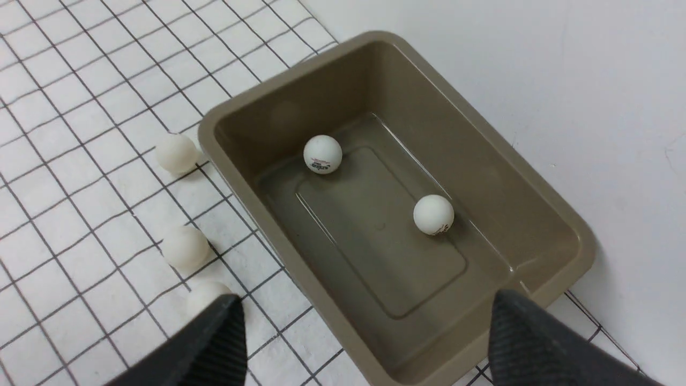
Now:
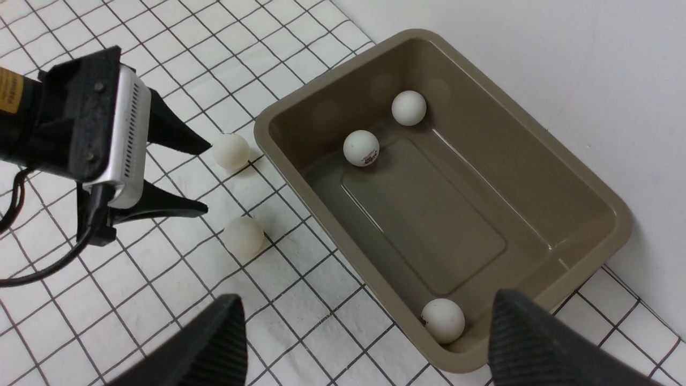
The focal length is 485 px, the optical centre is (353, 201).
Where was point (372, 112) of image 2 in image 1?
[335, 115]
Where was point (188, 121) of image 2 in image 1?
[132, 118]
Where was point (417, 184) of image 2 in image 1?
[378, 196]
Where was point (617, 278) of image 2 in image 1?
[579, 302]
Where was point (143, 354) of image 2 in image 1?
[70, 372]
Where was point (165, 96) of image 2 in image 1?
[106, 91]
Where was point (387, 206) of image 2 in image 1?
[345, 218]
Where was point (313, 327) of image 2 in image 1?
[258, 349]
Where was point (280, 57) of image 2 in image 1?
[239, 53]
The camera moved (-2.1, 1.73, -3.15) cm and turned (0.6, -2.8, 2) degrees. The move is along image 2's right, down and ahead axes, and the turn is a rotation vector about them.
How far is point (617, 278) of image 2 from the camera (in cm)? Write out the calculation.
Match in image 1: (579, 302)
Lens distortion: small
Without the rotation = (579, 302) rotated by (-0.6, 2.8, -2) degrees = (613, 301)
Parallax in y = 301 − 278 = 23 px
Pixels from centre = 301 − 201 = 100 px
Depth = (focal length × move down − pixels from centre × move ahead) ÷ parallax = (485 × 1.73 − 100 × (-3.15)) ÷ 23 = (839.05 − (-315)) ÷ 23 = 1154.05 ÷ 23 = 50.2 cm
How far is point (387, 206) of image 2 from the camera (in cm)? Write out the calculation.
Match in image 1: (345, 218)
Lens distortion: small
Without the rotation = (345, 218) rotated by (-0.6, 2.8, -2) degrees = (369, 223)
Parallax in x = 369 − 387 = -18 px
Pixels from centre = 369 − 353 = 16 px
Depth = (focal length × move right − pixels from centre × move ahead) ÷ parallax = (485 × (-2.1) − 16 × (-3.15)) ÷ (-18) = (-1018.5 − (-50.4)) ÷ (-18) = -968.1 ÷ (-18) = 53.8 cm
